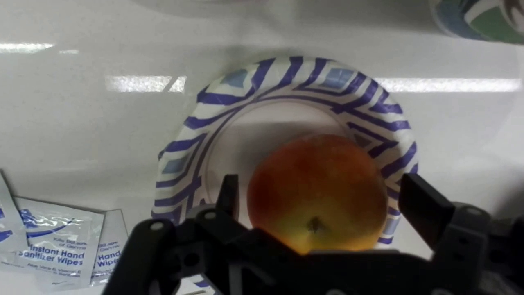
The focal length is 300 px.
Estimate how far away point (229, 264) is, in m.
0.10
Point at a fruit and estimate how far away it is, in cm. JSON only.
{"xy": [317, 199], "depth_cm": 14.4}
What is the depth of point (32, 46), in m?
0.15
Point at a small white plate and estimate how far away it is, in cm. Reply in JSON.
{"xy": [290, 97], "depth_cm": 16.9}
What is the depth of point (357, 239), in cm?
14.7
